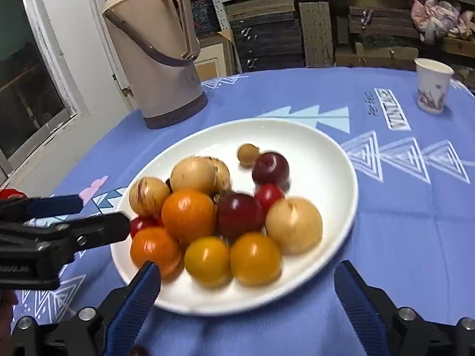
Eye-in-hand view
[request] The orange fruit near (187,211): how wide, in centimetres? No need to be exact.
[reply] 5 cm
[request] How far is it from the orange fruit near (187,211) over to the white paper cup near (434,74), in centimetres? No need to be exact.
[reply] 41 cm
